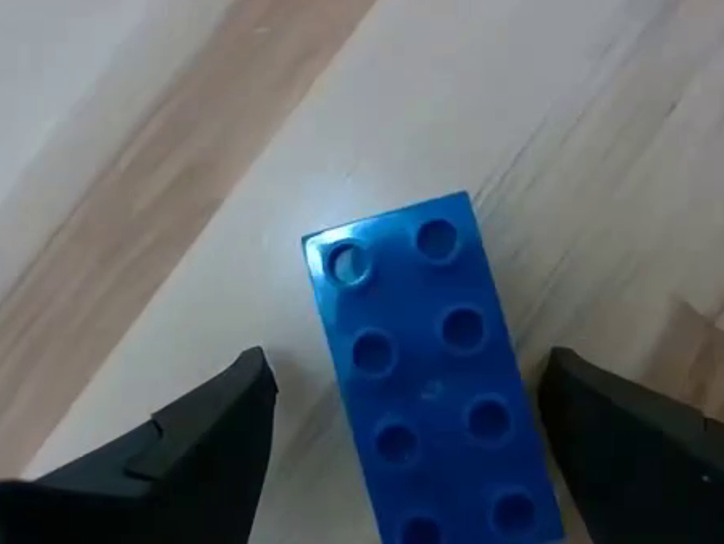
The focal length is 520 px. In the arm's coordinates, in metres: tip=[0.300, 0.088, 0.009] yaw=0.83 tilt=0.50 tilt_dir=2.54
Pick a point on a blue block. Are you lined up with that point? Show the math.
Blue block: at (408, 304)
Going straight down, the gripper lands at: (406, 378)
Offset right in the image ≈ 0.001 m
Offset up in the image ≈ 0.013 m
Image right, in the arm's axes = (cos(yaw), sin(yaw)) = (cos(0.83), sin(0.83)) = (0.675, 0.738)
Image up, in the arm's axes = (-sin(yaw), cos(yaw)) = (-0.738, 0.675)
Move = offset right × image right + offset up × image up = 0.001 × (0.675, 0.738) + 0.013 × (-0.738, 0.675) = (-0.009, 0.010) m
Target = tip + move = (0.300, 0.088) + (-0.009, 0.010) = (0.291, 0.098) m
Distance to move = √((-0.009)² + 0.010²) = 0.013 m
Lined up (within 0.02 m)? 0.013 < 0.02, so yes
